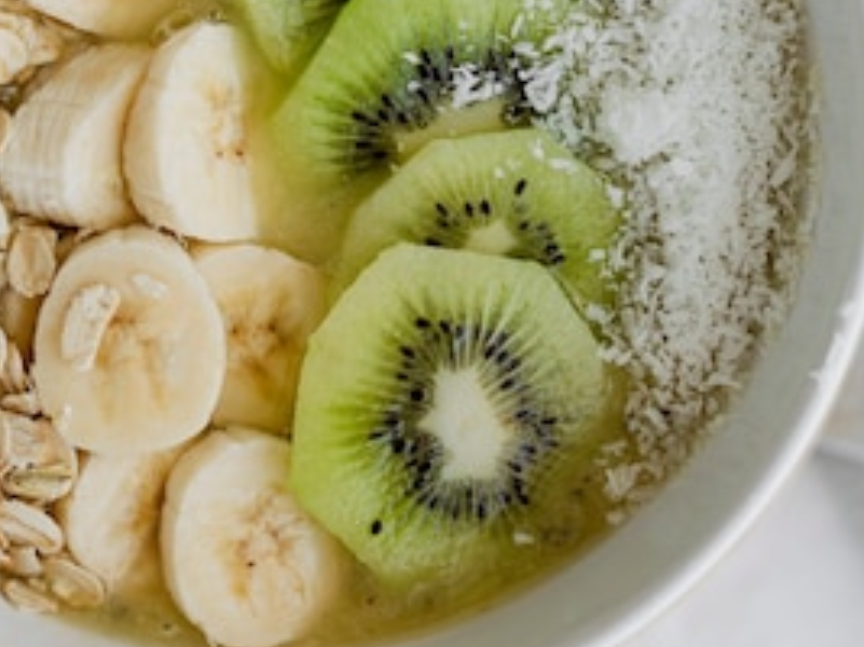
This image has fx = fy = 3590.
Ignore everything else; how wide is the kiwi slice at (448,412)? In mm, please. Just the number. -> 45
